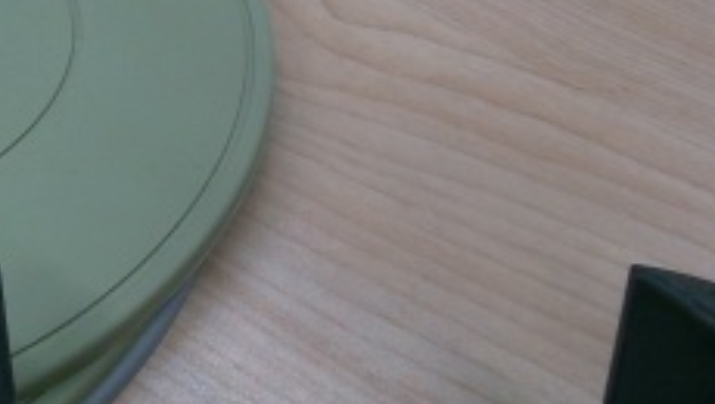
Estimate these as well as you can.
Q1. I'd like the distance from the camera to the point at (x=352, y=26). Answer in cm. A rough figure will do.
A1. 17 cm

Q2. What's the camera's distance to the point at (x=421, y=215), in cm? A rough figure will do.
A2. 14 cm

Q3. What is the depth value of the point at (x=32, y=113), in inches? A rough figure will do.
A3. 5 in

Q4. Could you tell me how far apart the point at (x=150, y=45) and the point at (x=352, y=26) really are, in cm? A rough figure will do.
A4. 5 cm

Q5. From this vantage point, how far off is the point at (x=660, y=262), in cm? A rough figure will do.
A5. 14 cm

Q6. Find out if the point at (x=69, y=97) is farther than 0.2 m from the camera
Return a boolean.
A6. false

